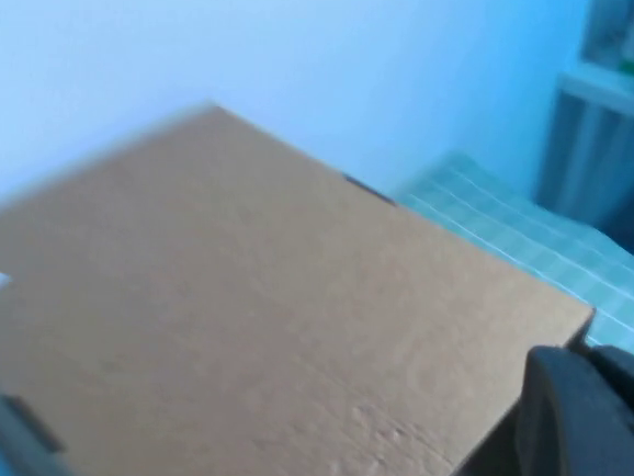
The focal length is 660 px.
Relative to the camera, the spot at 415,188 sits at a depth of 1.053m.
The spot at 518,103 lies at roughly 1.152m from the camera.
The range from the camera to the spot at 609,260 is 0.979m.
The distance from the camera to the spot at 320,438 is 0.381m.
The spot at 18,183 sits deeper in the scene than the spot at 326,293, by 0.075m.
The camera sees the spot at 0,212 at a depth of 0.519m.
